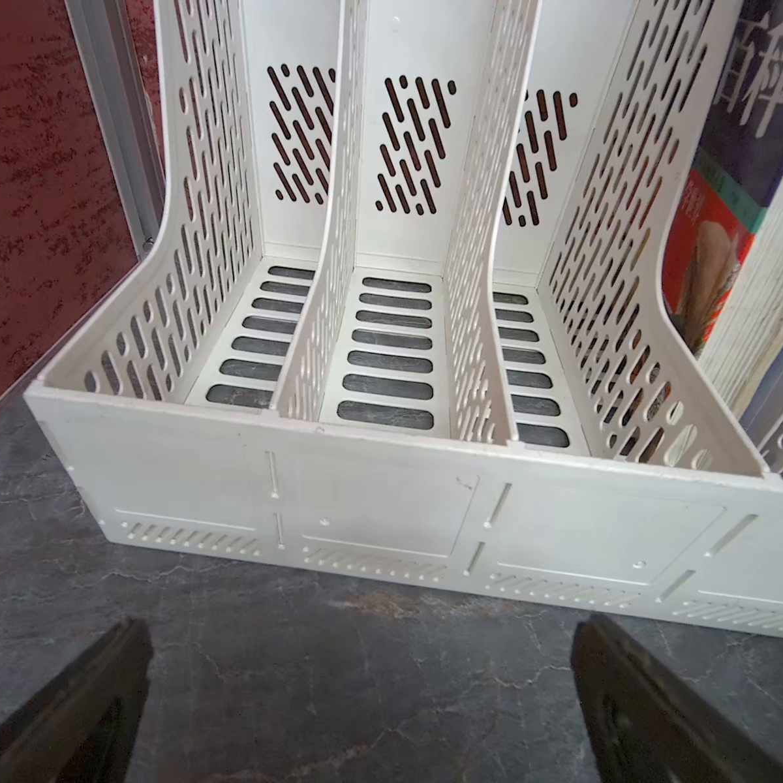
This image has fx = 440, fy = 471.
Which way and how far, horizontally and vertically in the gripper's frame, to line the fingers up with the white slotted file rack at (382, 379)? right 1.3 centimeters; down 3.6 centimeters
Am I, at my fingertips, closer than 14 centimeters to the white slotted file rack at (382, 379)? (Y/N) N
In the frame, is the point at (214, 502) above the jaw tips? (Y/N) Y
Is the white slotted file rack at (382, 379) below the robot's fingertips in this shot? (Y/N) N
